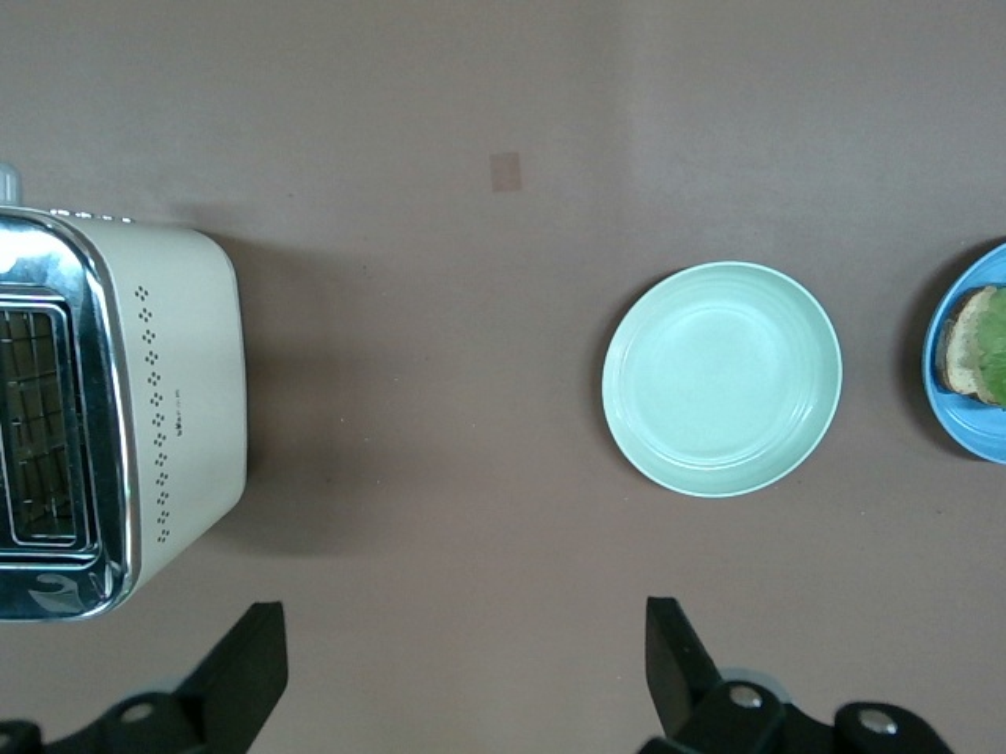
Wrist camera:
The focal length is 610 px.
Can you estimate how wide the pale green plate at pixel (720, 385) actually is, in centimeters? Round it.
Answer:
~20 centimeters
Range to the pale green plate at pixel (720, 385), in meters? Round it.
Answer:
~0.52 meters
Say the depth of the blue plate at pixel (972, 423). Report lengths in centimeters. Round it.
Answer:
~52 centimeters
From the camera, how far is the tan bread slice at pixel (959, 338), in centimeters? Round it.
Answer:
~50 centimeters
